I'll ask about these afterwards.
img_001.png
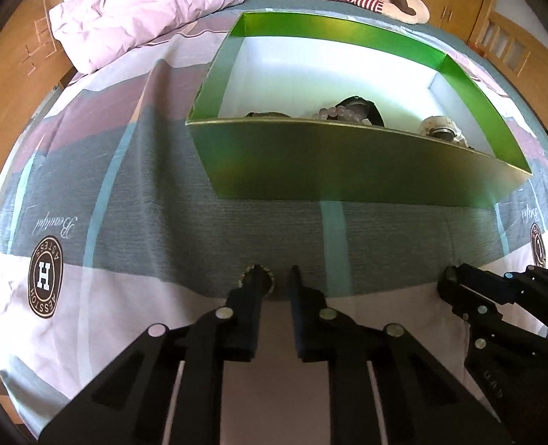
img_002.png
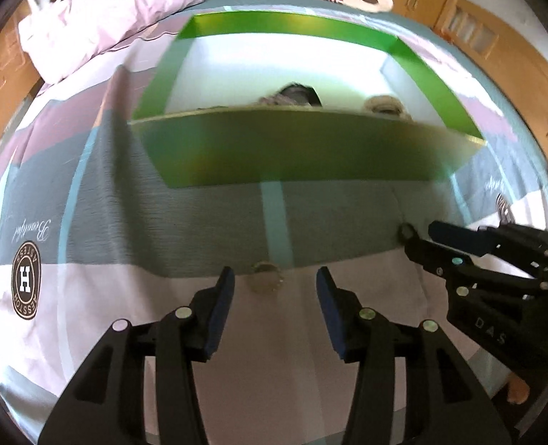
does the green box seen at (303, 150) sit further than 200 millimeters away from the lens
Nope

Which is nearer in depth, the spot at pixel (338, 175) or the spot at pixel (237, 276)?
The spot at pixel (237, 276)

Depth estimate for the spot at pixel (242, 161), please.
135 millimeters

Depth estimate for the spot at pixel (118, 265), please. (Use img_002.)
112 millimeters

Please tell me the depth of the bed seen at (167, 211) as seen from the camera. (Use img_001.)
133 millimeters

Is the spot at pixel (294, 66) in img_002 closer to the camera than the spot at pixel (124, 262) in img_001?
Nope

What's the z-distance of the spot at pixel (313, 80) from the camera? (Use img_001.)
208 millimeters

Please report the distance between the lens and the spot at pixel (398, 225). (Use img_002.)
159 millimeters

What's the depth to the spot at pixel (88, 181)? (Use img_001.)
156 millimeters

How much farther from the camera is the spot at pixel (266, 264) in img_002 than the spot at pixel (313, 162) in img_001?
30 millimeters

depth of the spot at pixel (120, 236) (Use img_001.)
136 millimeters

